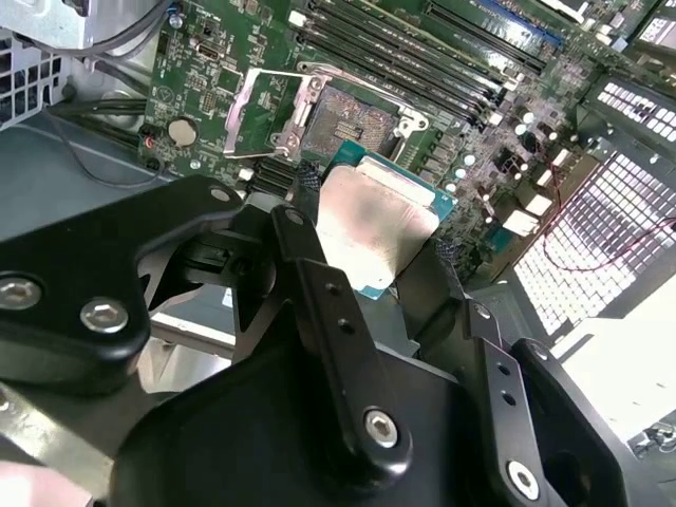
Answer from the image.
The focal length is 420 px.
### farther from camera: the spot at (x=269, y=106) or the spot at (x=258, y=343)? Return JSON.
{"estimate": "spot at (x=269, y=106)"}

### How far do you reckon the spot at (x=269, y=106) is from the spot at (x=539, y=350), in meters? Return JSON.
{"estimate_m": 0.254}

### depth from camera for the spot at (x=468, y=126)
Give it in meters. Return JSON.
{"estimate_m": 0.308}

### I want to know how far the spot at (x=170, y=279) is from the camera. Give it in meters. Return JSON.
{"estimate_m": 0.100}

